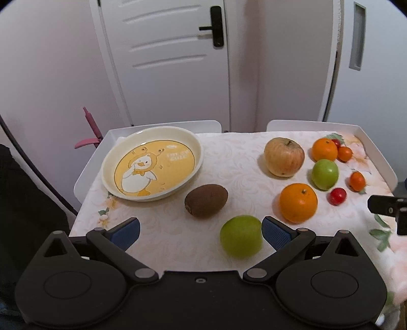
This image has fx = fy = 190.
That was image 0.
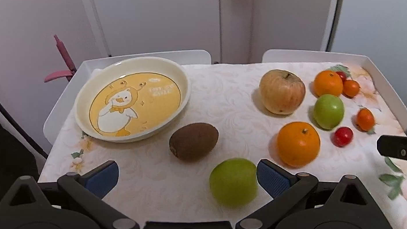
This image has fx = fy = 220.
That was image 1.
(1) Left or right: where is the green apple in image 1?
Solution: right
